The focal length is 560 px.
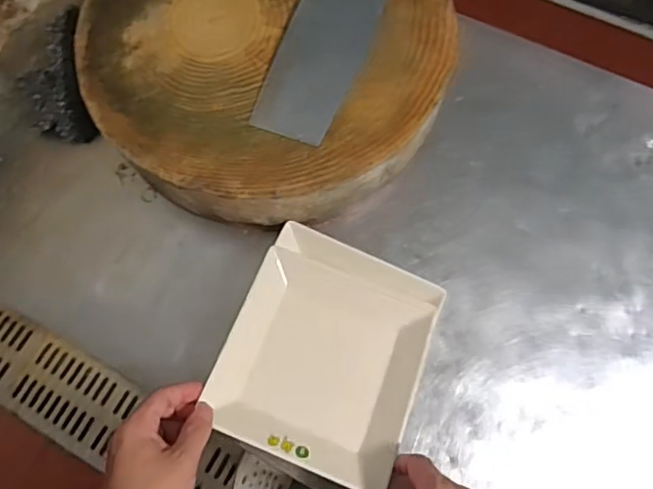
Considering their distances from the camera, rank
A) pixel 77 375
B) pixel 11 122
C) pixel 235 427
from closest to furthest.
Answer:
pixel 235 427
pixel 11 122
pixel 77 375

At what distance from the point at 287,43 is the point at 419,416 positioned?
1.367 ft

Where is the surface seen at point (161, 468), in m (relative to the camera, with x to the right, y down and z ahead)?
(-0.134, 0.179, 0.469)

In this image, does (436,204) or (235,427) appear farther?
(436,204)

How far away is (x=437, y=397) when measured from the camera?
1.973 ft

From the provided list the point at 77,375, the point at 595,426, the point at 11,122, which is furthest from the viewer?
the point at 77,375

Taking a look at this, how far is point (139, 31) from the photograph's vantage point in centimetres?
60.4

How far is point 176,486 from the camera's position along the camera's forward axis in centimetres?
47.2

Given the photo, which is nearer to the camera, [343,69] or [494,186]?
[343,69]

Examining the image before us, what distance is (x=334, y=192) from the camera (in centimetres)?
56.8

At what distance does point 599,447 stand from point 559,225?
0.231 m

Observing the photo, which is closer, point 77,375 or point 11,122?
point 11,122

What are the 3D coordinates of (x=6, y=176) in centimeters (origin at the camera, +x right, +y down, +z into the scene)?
(-40.0, -8.6, 68.1)

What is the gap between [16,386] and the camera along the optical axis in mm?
1436

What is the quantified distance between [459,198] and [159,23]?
0.400 metres

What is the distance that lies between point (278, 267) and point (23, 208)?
333 mm

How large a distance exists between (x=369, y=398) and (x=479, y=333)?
0.473 feet

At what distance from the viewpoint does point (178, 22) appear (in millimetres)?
610

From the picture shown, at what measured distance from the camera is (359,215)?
65.1cm

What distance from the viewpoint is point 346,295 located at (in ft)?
1.978

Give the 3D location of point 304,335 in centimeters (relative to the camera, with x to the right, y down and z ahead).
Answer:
(-2.4, 9.3, 59.6)

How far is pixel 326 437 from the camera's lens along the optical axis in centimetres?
56.0

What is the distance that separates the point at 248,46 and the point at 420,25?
192 mm
